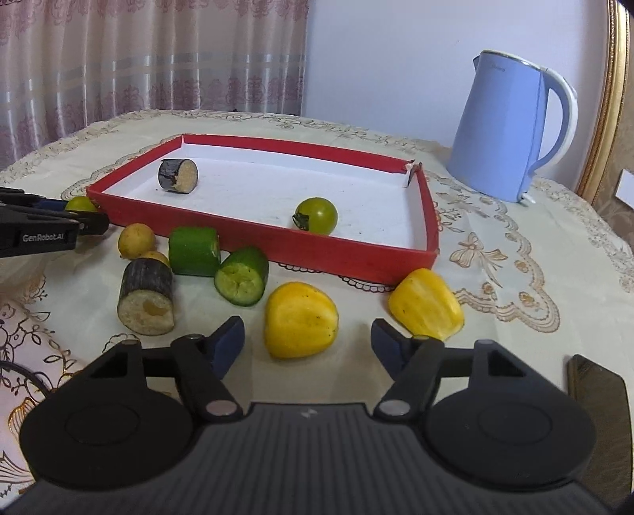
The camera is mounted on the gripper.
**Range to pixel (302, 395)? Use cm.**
13.4 centimetres

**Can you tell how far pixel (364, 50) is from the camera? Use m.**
0.994 metres

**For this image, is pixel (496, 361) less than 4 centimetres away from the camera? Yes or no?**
No

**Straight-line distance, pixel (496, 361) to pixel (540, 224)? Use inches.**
15.1 inches

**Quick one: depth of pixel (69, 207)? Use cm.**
18.2 centimetres

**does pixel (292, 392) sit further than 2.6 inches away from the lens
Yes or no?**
Yes

